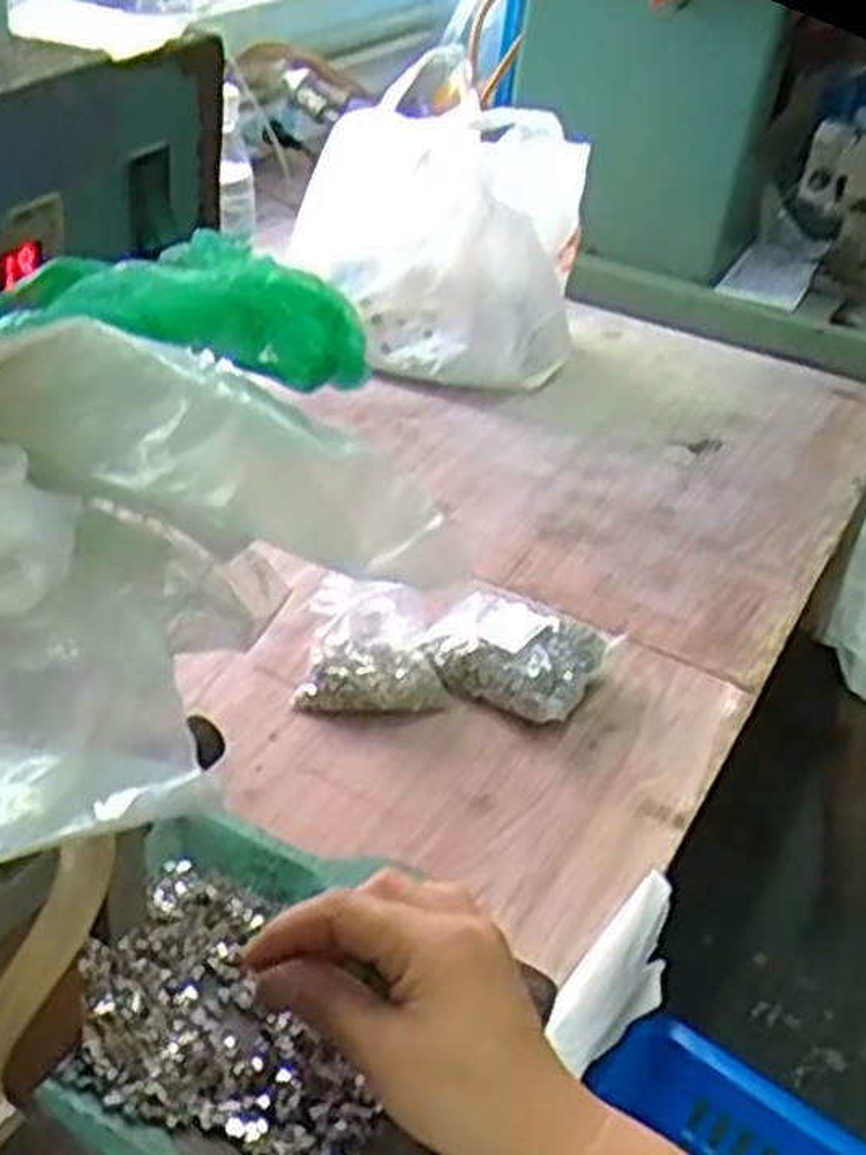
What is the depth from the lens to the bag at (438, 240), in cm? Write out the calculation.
Opposite edges: (438, 46), (438, 384)
Real size across the line of sight ≈ 26.5 cm
Size in pixels = 384 − 46 = 338 px
Focal length ≈ 1200 px
Depth = focal length × real size / size in pixels = 1200 × 26.5 / 338 = 94.1 cm
